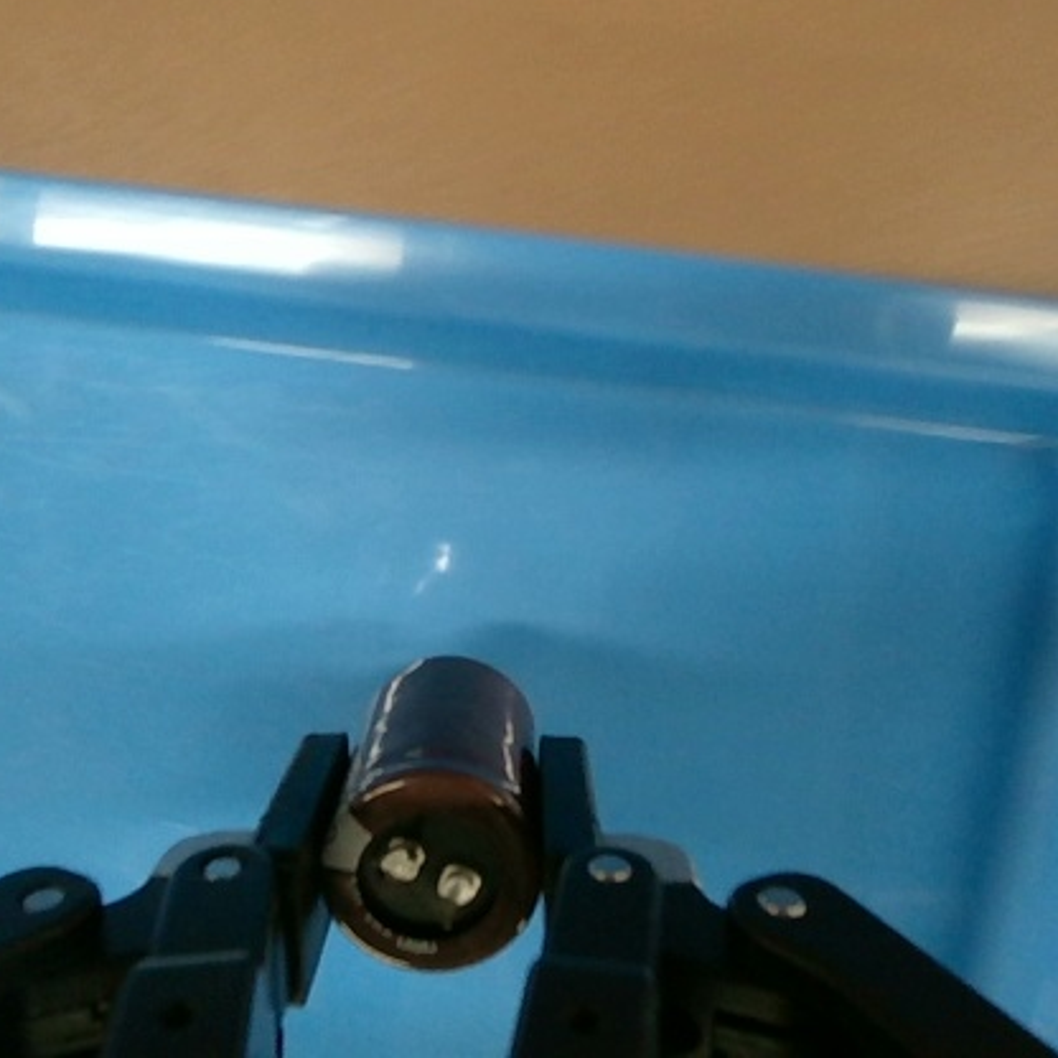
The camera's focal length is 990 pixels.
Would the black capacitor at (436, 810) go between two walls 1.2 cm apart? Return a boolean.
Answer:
false
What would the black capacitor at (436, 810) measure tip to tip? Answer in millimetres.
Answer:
Roughly 49 mm.
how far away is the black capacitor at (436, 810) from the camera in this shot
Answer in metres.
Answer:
The black capacitor at (436, 810) sits about 0.13 m away.
